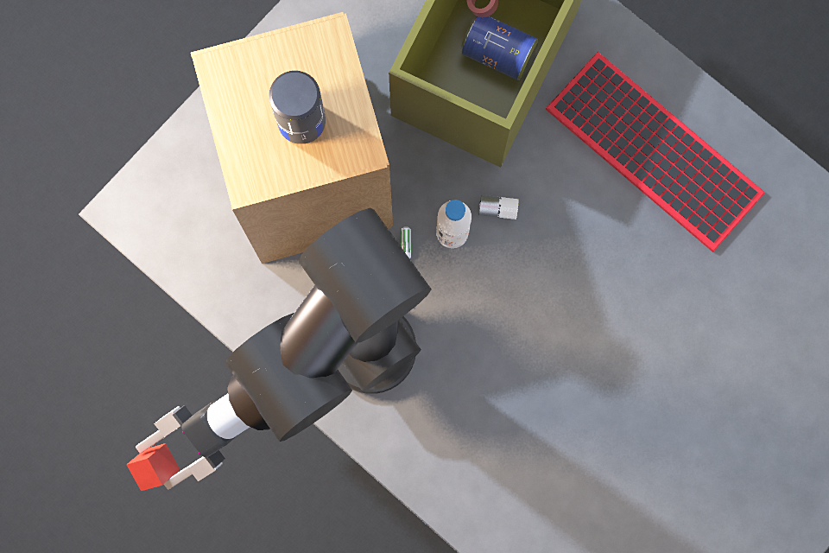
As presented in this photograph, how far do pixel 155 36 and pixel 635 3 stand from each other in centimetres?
111.3

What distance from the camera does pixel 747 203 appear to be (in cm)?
230.4

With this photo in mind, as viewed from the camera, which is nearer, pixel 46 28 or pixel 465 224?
pixel 465 224

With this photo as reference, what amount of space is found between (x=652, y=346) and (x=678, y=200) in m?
0.240

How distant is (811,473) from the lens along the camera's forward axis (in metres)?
2.243

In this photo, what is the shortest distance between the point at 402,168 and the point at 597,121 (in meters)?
0.326

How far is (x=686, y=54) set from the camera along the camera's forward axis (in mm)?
3286

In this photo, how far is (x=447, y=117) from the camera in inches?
86.75

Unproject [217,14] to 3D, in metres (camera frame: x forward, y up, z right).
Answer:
(3.303, 0.606, -0.457)

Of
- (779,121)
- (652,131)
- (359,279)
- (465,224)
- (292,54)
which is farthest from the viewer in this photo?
(779,121)

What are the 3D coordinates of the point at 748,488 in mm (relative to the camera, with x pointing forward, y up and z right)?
(2238, -332, 523)

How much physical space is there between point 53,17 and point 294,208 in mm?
1535

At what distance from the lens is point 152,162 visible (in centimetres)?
233.3

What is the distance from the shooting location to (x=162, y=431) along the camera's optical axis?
1876 mm

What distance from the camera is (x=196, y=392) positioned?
10.315ft

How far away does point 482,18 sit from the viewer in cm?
230.3

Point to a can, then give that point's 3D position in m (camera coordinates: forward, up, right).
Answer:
(297,106), at (1.823, 0.217, -0.149)

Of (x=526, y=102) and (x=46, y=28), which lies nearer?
(x=526, y=102)

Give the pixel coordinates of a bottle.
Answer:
(453, 224)
